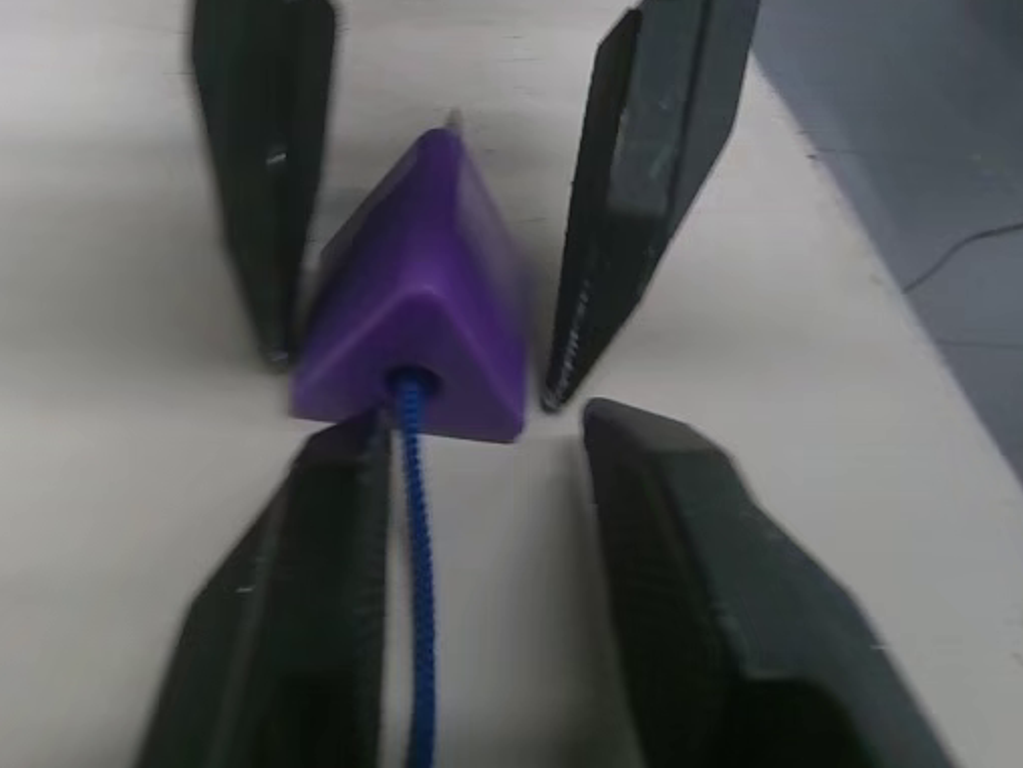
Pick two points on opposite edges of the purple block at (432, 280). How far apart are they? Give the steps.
Real size ~ 2.9 cm
Opposite edges: (324, 267), (523, 292)
Size in pixels = sqrt((523 - 324)**2 + (292 - 267)**2) = 201 px
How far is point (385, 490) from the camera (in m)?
0.084
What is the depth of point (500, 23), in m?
0.175
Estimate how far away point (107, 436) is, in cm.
10.2
